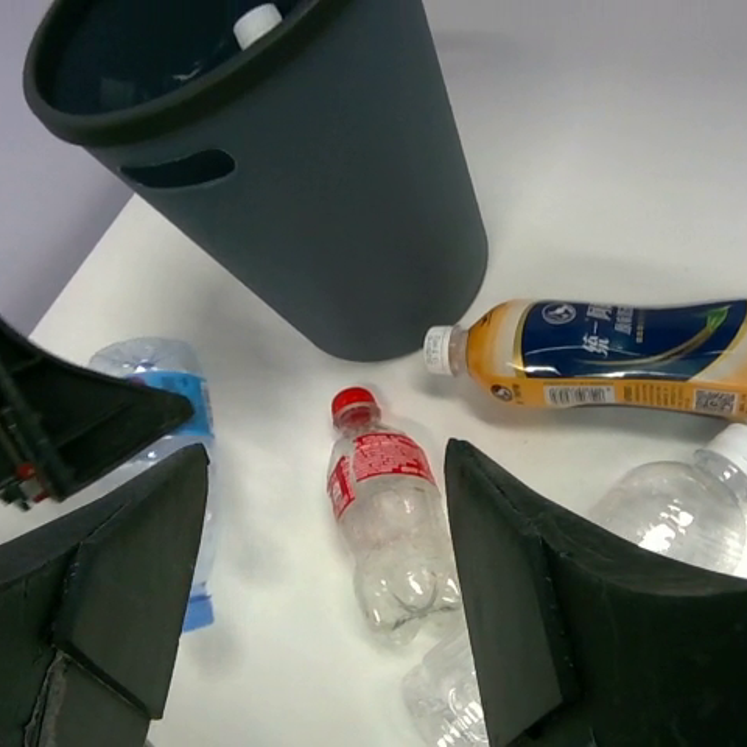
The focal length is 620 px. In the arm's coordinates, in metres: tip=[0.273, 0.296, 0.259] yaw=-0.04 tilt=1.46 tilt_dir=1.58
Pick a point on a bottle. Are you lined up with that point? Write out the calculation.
Bottle: at (383, 490)
Spot straight below the gripper: (520, 627)
Error right in the image ≈ -0.050 m
Error up in the image ≈ 0.064 m
Image right, in the arm's axes = (cos(yaw), sin(yaw)) = (cos(-0.04), sin(-0.04)) = (0.999, -0.040)
Image up, in the arm's axes = (-sin(yaw), cos(yaw)) = (0.040, 0.999)
Move = error right · image right + error up · image up = -0.050 · (0.999, -0.040) + 0.064 · (0.040, 0.999) = (-0.047, 0.066) m
Target = tip + move = (0.273, 0.296) + (-0.047, 0.066) = (0.226, 0.362) m
Length of the move = √((-0.047)² + 0.066²) = 0.081 m
Lined up (within 0.02 m)? 0.081 ≥ 0.02, so no
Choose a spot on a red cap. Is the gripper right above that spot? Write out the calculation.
Red cap: at (355, 396)
Spot straight below the gripper: (520, 627)
Error right in the image ≈ -0.076 m
Error up in the image ≈ 0.143 m
Image right, in the arm's axes = (cos(yaw), sin(yaw)) = (cos(-0.04), sin(-0.04)) = (0.999, -0.040)
Image up, in the arm's axes = (-sin(yaw), cos(yaw)) = (0.040, 0.999)
Move = error right · image right + error up · image up = -0.076 · (0.999, -0.040) + 0.143 · (0.040, 0.999) = (-0.070, 0.146) m
Target = tip + move = (0.273, 0.296) + (-0.070, 0.146) = (0.203, 0.442) m
Length of the move = √((-0.070)² + 0.146²) = 0.162 m
Lined up (within 0.02 m)? 0.162 ≥ 0.02, so no
